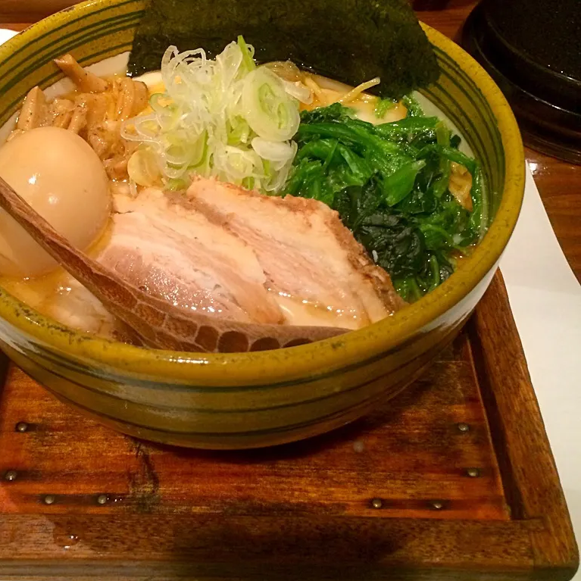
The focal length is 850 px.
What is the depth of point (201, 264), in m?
0.274
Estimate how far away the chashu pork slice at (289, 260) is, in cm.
27.2
